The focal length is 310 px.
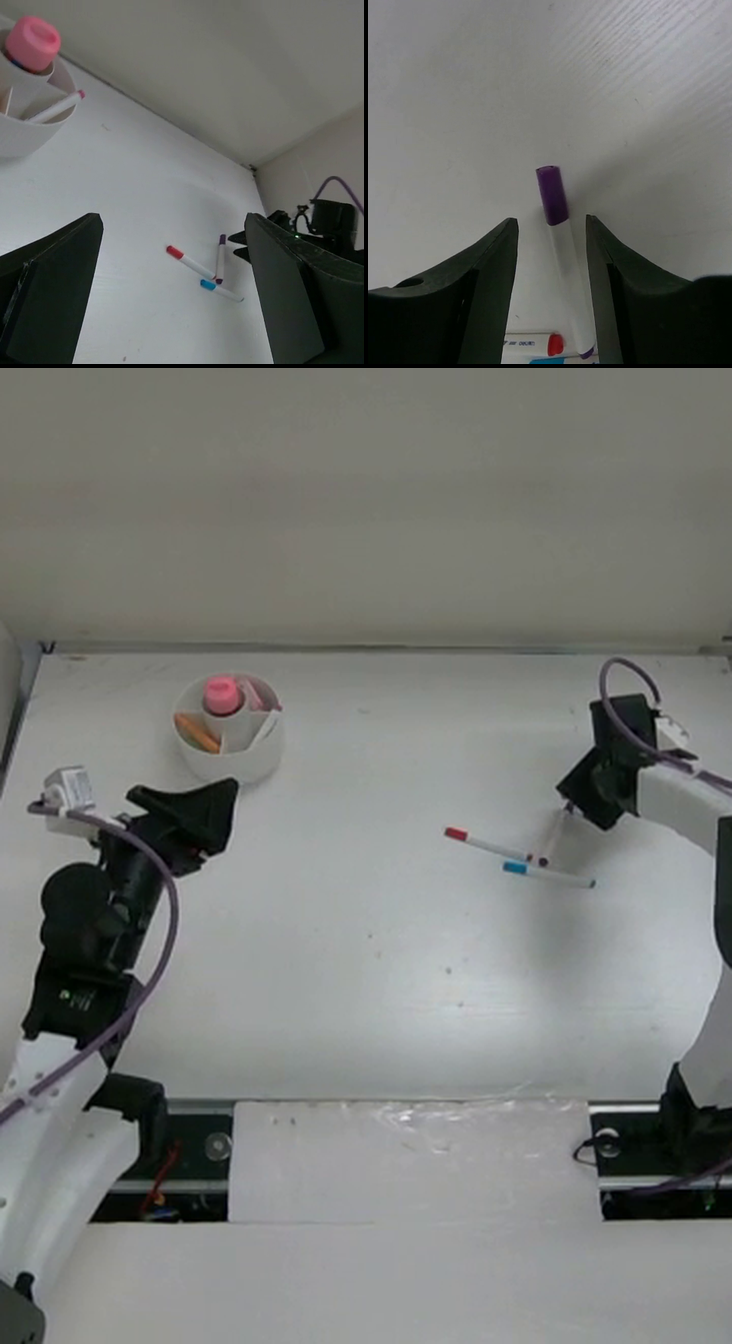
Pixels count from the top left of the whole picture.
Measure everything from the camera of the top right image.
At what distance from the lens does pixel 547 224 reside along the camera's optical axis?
173mm

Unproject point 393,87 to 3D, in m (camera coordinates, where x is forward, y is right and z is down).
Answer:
(0.188, -0.095, -0.058)

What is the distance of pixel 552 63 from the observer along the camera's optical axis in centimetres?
14.9

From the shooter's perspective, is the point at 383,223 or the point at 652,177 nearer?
the point at 652,177

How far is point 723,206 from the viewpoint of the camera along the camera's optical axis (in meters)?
0.140

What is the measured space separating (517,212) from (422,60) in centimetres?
10.2

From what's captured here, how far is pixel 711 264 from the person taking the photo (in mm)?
151

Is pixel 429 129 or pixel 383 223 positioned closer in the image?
pixel 429 129

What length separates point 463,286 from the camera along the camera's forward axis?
0.073 metres

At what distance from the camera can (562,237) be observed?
0.176 metres

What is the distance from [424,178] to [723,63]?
179 mm

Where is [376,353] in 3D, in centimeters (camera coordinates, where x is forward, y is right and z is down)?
(4.3, -2.4, 2.4)

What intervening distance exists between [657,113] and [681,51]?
0.027m

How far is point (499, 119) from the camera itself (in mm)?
169

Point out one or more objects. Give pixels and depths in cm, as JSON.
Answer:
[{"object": "purple-capped pen", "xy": [562, 228], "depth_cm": 17.4}]

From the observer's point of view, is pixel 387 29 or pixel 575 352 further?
pixel 575 352

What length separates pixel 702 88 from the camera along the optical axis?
0.422 ft

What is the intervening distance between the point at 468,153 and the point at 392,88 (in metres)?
0.062
